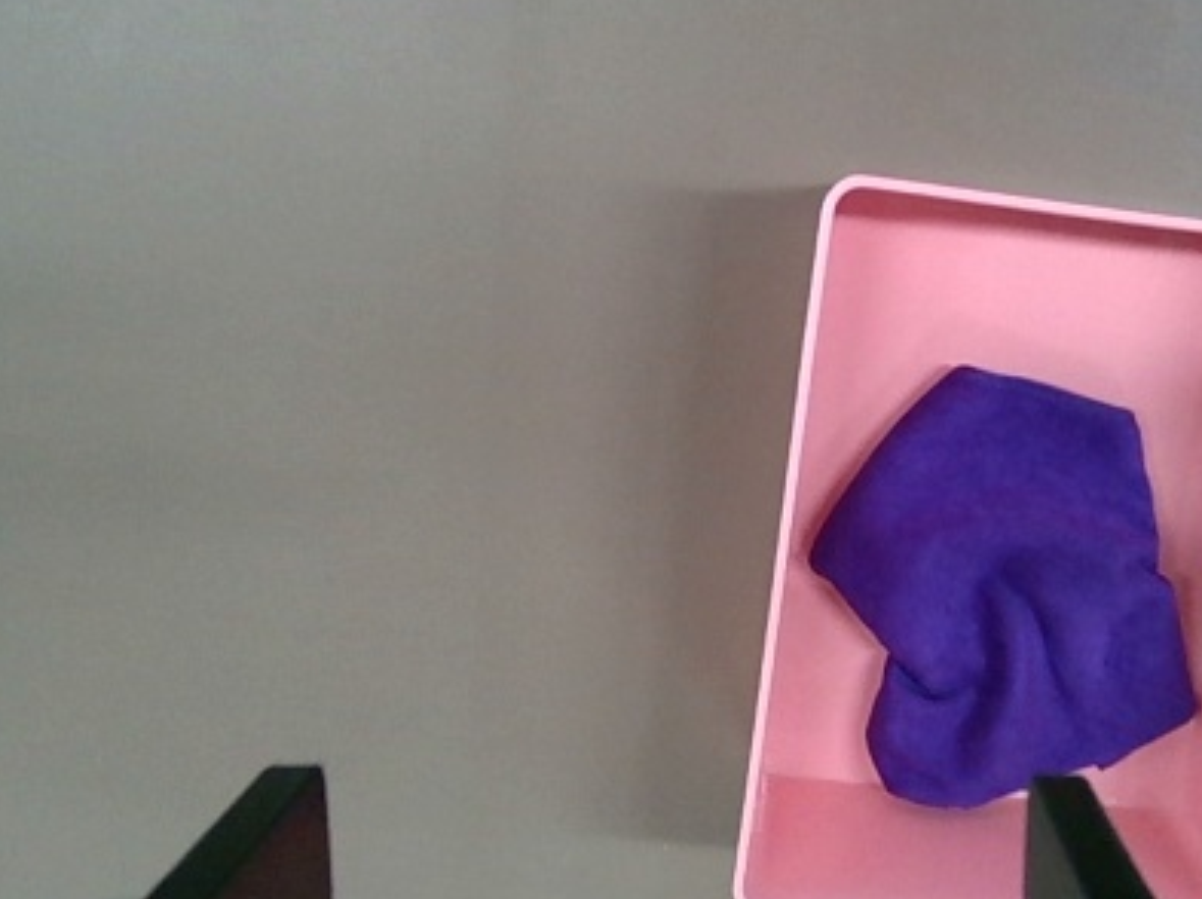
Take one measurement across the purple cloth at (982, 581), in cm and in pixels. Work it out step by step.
Actual size ≈ 14.4 cm
Opposite edges: (864, 618), (1153, 528)
Size in pixels = √((1153 - 864)² + (618 - 528)²) = 303 px
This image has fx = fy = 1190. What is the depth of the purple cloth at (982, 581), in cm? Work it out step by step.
Distance = focal length · actual size / size in pixels = 1190 · 14.4 / 303 = 56.6 cm
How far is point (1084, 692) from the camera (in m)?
0.57
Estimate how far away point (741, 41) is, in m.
0.53
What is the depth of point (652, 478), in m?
0.57
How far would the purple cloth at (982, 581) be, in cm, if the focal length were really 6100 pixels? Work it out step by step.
Distance = focal length · actual size / size in pixels = 6100 · 14.4 / 303 = 289.9 cm
